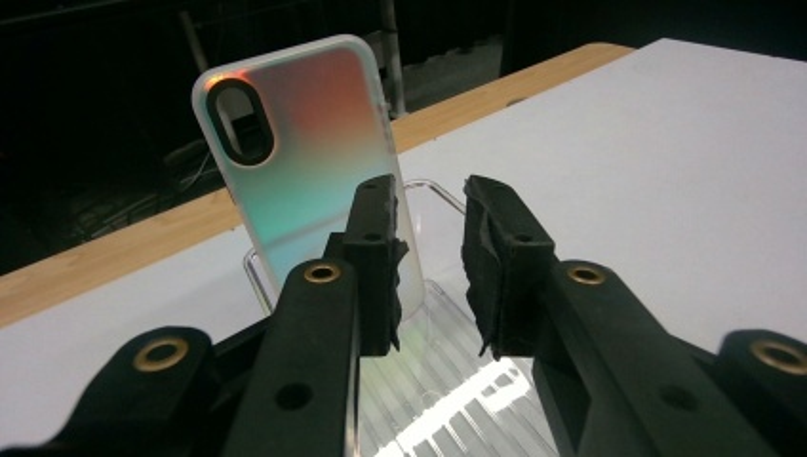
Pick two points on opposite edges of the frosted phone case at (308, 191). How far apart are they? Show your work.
Actual size ≈ 7.3 cm
Endpoints: (240, 209), (399, 169)
Apparent size = sqrt((399 - 240)^2 + (209 - 169)^2) = 164 px
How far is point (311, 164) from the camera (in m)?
0.174
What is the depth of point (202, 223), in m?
0.358
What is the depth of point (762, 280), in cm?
23.5
